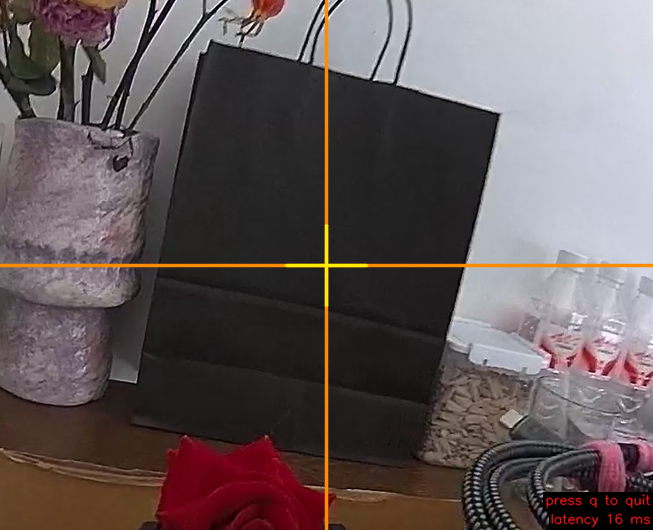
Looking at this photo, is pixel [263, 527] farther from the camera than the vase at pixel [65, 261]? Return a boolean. false
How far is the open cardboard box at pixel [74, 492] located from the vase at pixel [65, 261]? 0.231 m
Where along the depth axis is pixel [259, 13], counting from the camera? 0.407 m
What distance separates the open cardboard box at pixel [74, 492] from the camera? 0.317 m
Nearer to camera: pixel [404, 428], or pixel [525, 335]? pixel [404, 428]
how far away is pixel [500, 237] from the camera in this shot 0.690 m
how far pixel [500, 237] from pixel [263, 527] 0.600 m
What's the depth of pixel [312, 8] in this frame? 0.611 m
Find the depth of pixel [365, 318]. 0.561 m
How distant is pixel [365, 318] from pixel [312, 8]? 0.301 m
